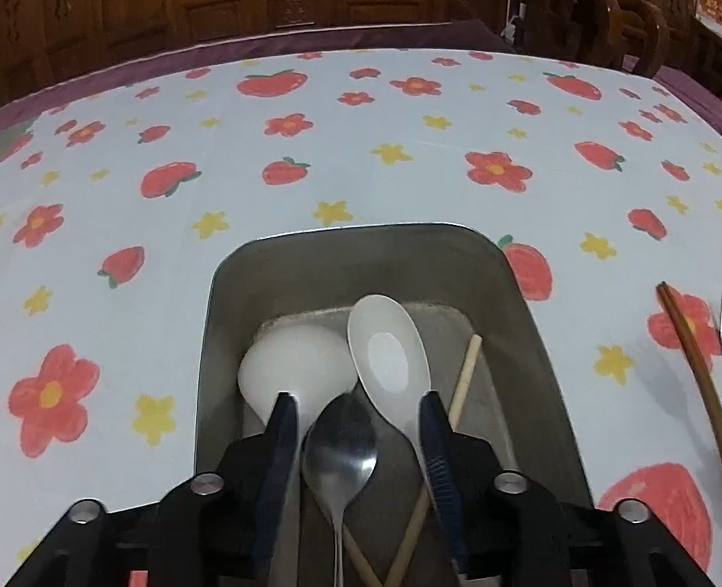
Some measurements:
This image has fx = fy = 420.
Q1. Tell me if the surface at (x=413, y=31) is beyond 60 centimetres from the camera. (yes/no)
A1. yes

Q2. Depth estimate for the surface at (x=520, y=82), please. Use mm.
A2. 438 millimetres

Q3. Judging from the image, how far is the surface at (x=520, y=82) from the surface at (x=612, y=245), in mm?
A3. 291 millimetres

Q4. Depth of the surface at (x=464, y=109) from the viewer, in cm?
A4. 38 centimetres

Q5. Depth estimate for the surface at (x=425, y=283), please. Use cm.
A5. 20 centimetres

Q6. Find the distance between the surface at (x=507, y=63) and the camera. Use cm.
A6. 48 centimetres

